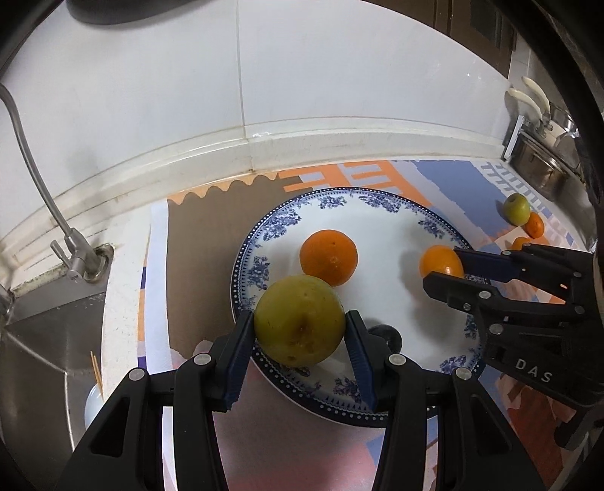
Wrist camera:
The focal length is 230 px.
Of the spot at (295, 375) and the spot at (427, 238), nearest the camera position is the spot at (295, 375).
Relative to the camera, the spot at (484, 285) sits at a depth of 3.8 inches.
Measured from the camera, the spot at (483, 279) is 5.7 inches away.
The spot at (386, 69) appears at a camera distance of 9.0 inches.
From the spot at (483, 279) to the spot at (484, 285) it is 2.7 inches.
Judging by eye, the spot at (312, 216) is 8.3 inches from the camera.
A string stretched from the spot at (295, 375) to the spot at (170, 132) would measure 10.7 inches.
The spot at (170, 132) is at a depth of 8.3 inches.
